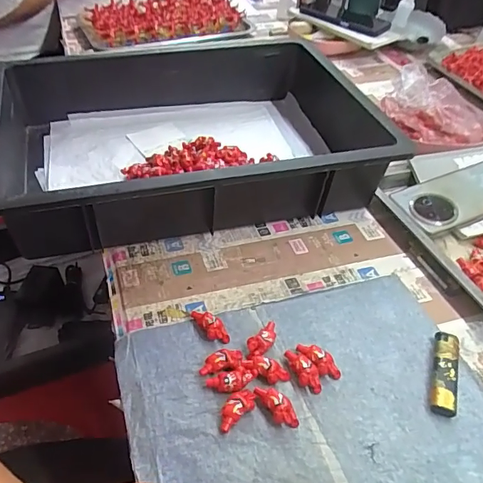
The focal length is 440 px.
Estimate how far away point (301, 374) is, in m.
0.371
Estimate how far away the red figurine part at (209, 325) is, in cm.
41.2
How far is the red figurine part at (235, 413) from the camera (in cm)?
35.4
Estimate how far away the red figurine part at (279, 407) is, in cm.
35.6
